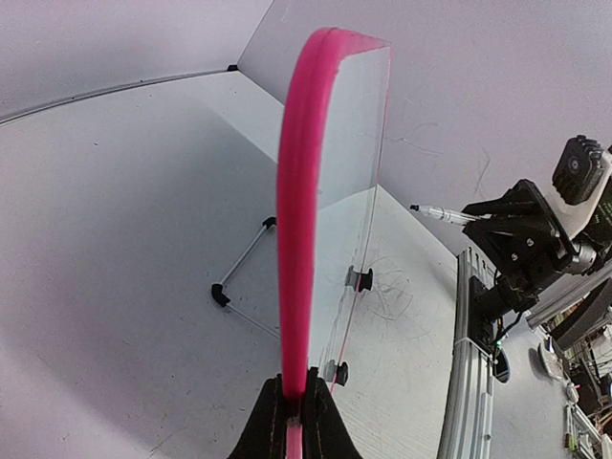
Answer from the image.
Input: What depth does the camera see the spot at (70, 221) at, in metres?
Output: 0.282 metres.
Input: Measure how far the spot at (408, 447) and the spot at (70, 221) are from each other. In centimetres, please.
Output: 46.3 centimetres.
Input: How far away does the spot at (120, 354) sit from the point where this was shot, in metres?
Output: 0.237 metres.
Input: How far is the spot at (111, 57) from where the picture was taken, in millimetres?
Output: 425 millimetres.
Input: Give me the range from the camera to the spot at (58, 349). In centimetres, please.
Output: 20.6 centimetres.
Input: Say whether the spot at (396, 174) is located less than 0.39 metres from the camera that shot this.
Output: No.
